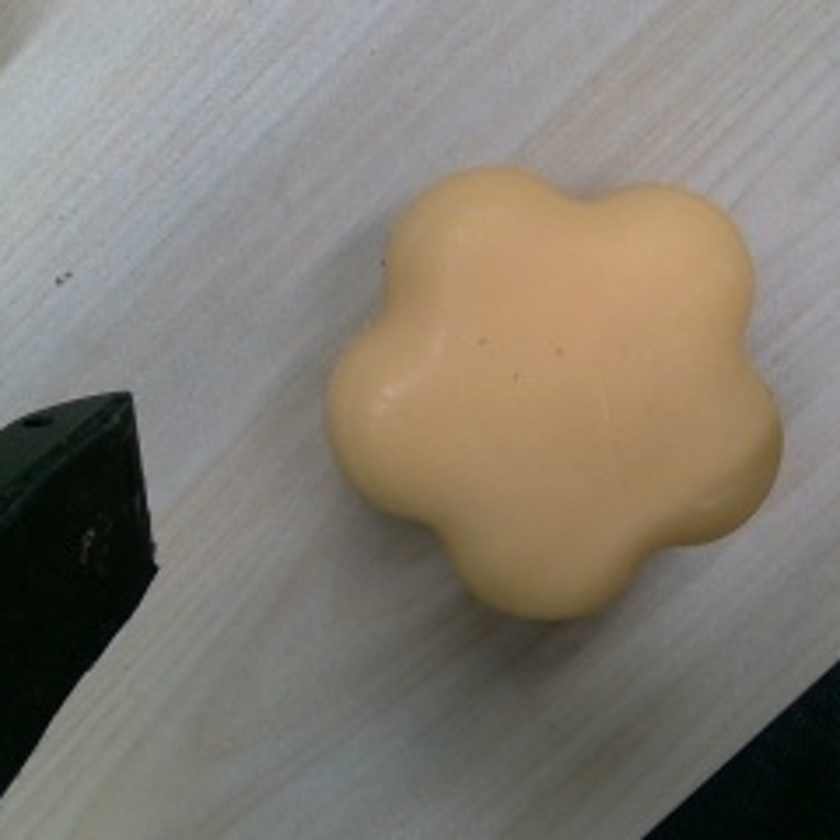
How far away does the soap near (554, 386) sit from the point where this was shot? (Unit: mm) I'd estimate 99 millimeters.
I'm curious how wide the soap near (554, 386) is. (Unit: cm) Looks like 6.1 centimeters.
